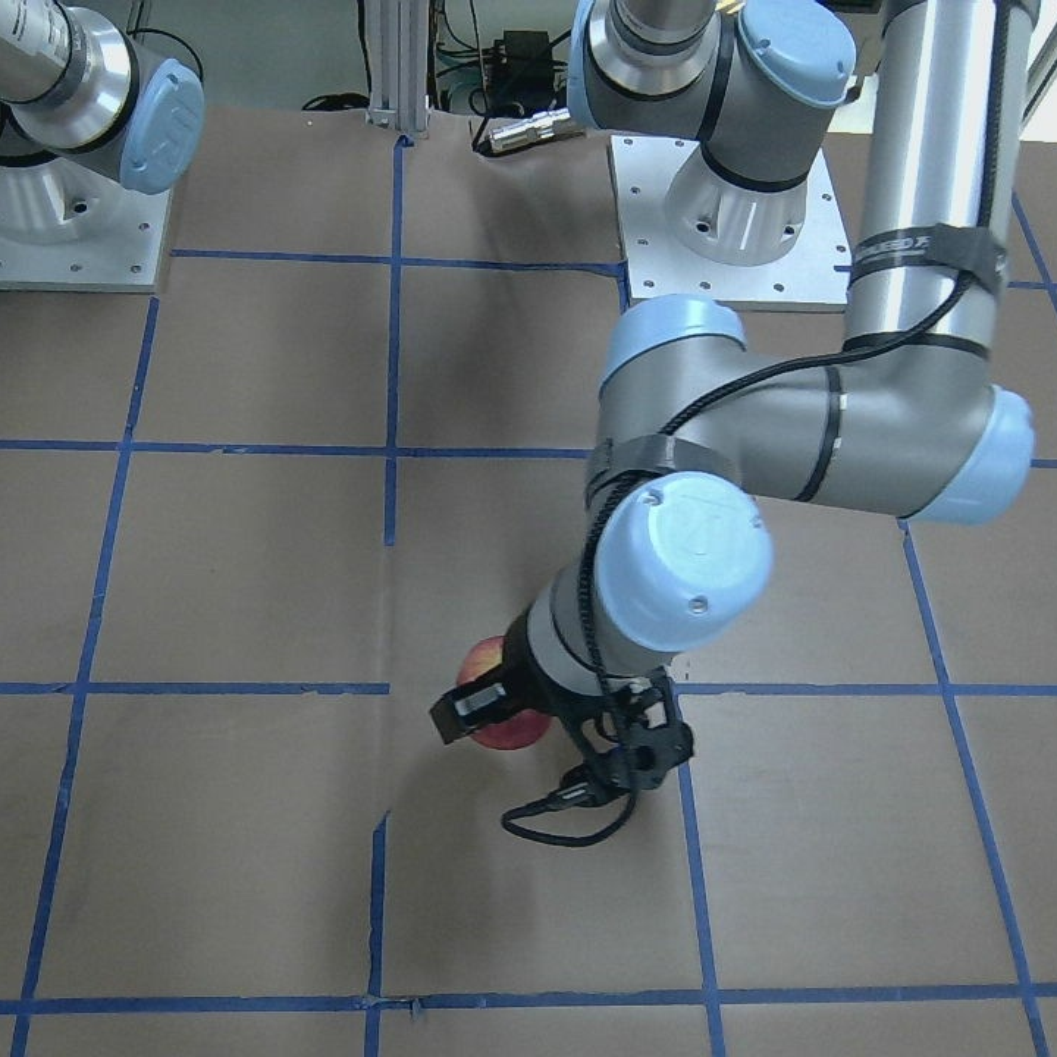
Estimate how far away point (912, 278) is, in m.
0.526
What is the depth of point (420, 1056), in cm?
72.0
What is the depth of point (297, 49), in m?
2.310
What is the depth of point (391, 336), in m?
1.036
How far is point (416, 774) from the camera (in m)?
0.818
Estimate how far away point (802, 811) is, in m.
0.822
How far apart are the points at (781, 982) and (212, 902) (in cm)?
42.7
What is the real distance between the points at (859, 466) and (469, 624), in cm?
43.3
